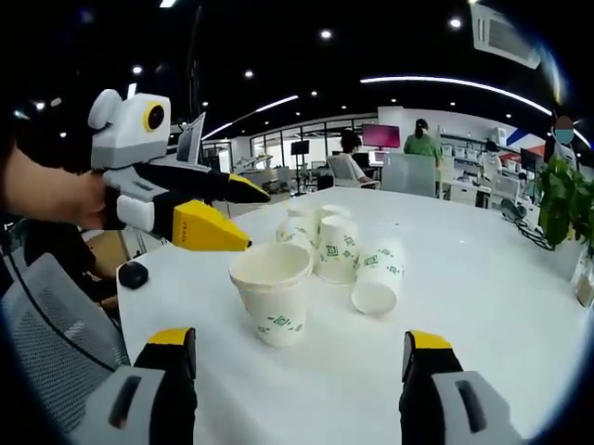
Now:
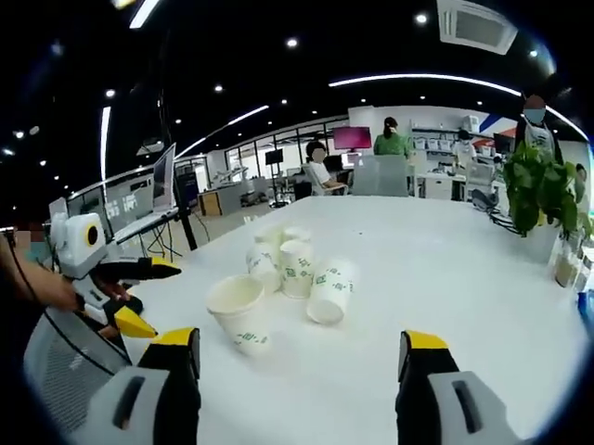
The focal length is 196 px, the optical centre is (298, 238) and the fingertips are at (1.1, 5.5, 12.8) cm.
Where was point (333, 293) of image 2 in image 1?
[387, 276]
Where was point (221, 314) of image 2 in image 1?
[253, 287]
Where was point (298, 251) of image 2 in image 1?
[343, 227]
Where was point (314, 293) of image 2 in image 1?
[362, 276]
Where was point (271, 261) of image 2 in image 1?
[307, 237]
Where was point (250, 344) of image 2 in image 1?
[282, 331]
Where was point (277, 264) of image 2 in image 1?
[314, 242]
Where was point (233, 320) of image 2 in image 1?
[265, 297]
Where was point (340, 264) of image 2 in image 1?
[392, 246]
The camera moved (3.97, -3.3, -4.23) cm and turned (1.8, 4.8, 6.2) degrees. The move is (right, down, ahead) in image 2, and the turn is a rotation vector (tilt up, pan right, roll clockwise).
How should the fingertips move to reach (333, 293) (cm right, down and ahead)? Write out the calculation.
In image 1: (387, 276)
Lens distortion: too large to triangulate
Depth ≈ 24.3 cm
Right of the camera ≈ 4.6 cm
Down from the camera ≈ 7.1 cm
From the fingertips = (right, down, depth) − fingertips = (4.6, 7.1, 24.3) − (1.1, 5.5, 12.8) = (3.5, 1.6, 11.5) cm
Between the fingers? no
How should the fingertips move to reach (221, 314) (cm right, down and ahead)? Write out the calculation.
In image 1: (253, 287)
Lens distortion: too large to triangulate
Depth ≈ 18.1 cm
Right of the camera ≈ -7.9 cm
Down from the camera ≈ 7.9 cm
From the fingertips = (right, down, depth) − fingertips = (-7.9, 7.9, 18.1) − (1.1, 5.5, 12.8) = (-9.0, 2.4, 5.3) cm
Between the fingers? no
